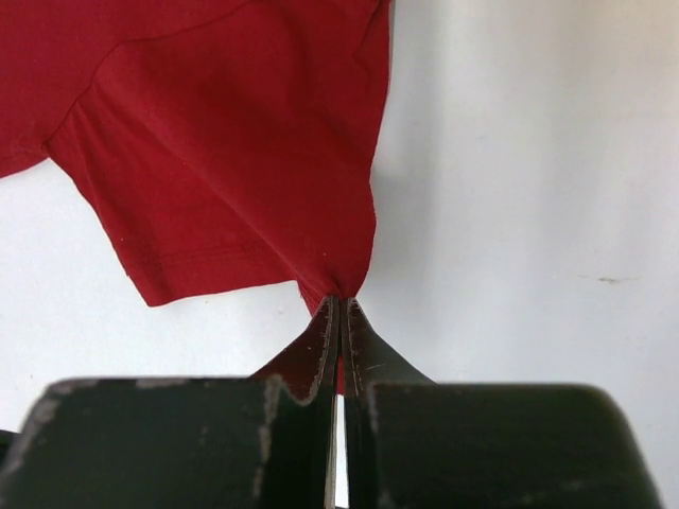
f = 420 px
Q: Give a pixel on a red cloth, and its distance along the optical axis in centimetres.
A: (234,159), 21.0 cm
